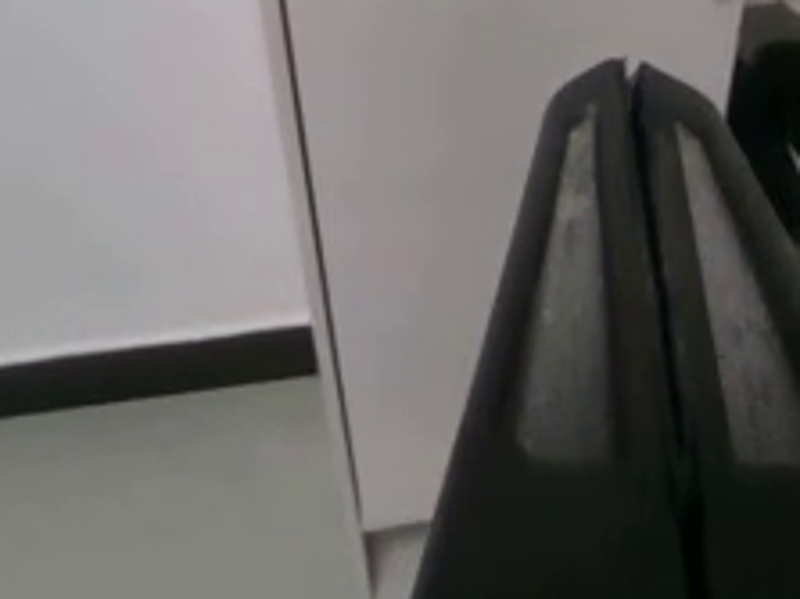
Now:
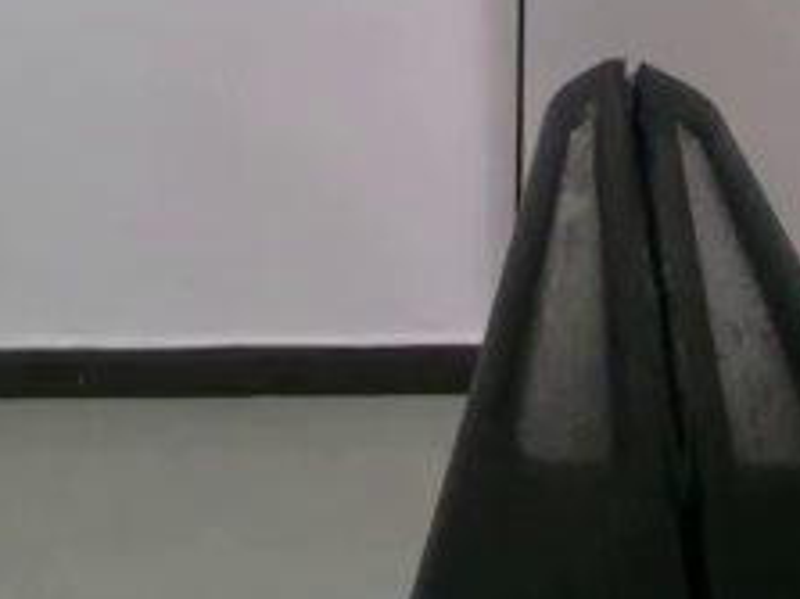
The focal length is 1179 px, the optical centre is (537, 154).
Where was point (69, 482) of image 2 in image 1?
out of view
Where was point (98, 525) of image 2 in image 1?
out of view
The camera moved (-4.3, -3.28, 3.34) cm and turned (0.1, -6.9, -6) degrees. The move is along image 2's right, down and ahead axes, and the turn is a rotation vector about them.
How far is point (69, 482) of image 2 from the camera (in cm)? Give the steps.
Same point in image 1: out of view, so can't triangulate
Depth by eye ≈ 119.1 cm
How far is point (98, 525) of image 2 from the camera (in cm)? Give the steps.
Same point in image 1: out of view, so can't triangulate
Depth by eye ≈ 116.1 cm
